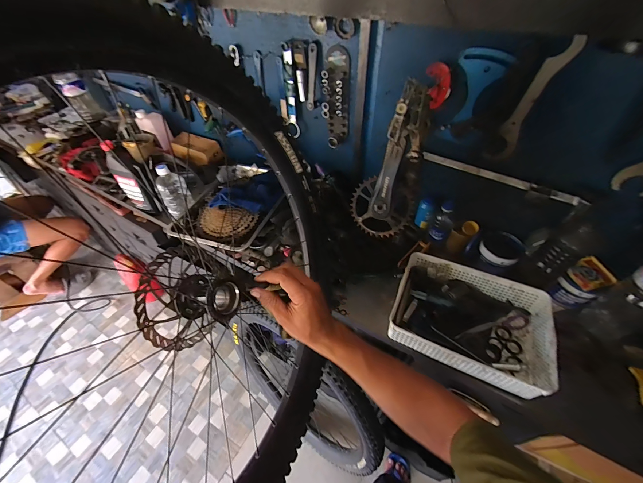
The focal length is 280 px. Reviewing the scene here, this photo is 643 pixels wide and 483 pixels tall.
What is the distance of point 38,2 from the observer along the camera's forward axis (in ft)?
0.770

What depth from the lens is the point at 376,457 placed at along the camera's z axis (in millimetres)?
828

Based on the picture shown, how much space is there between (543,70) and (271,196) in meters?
0.709

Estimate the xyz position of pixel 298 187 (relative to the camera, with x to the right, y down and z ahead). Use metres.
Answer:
(-0.050, -0.119, 0.624)

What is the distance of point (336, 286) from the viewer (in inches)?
30.45

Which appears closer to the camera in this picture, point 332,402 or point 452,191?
point 452,191

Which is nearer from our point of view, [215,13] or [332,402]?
[215,13]

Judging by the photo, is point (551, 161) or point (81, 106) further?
point (81, 106)

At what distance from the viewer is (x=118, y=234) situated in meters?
1.511

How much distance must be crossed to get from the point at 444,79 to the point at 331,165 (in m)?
0.407

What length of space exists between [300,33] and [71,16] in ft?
2.009

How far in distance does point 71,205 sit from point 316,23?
1.823 metres

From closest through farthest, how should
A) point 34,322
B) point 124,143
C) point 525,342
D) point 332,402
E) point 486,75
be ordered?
1. point 486,75
2. point 525,342
3. point 332,402
4. point 124,143
5. point 34,322

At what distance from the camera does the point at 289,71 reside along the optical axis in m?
0.802

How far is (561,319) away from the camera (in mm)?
715

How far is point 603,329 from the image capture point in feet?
2.272

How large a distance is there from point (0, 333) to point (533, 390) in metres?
2.527

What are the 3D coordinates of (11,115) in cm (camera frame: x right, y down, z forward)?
(-169.8, -68.9, 154.1)

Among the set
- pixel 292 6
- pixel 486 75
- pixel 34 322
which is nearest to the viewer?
pixel 292 6

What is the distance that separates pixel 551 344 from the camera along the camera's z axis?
0.583m

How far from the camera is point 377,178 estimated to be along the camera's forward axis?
609 millimetres

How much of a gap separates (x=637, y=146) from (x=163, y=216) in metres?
1.253

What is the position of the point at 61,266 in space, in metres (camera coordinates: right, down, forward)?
(-1.637, 0.157, 1.773)
